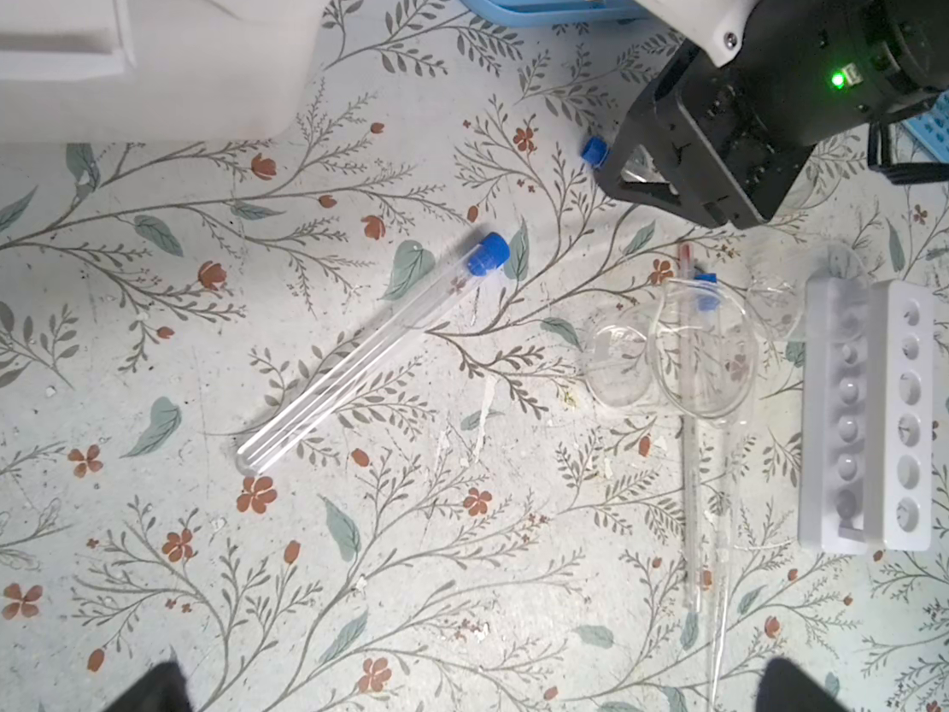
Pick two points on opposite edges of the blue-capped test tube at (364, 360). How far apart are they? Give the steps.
Real size: about 16.0 cm
Edge pixels: (243, 471), (501, 236)
Size in the image = sqrt((501 - 243)^2 + (471 - 236)^2) = 349 px
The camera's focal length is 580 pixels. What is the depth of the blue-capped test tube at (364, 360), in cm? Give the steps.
Depth = focal length * real size / size in the image = 580 * 16.0 / 349 = 26.6 cm
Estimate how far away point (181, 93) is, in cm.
20.7
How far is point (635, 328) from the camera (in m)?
0.326
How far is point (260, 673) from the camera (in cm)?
25.3
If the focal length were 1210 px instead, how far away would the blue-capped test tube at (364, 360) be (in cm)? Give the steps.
Depth = focal length * real size / size in the image = 1210 * 16.0 / 349 = 55.5 cm
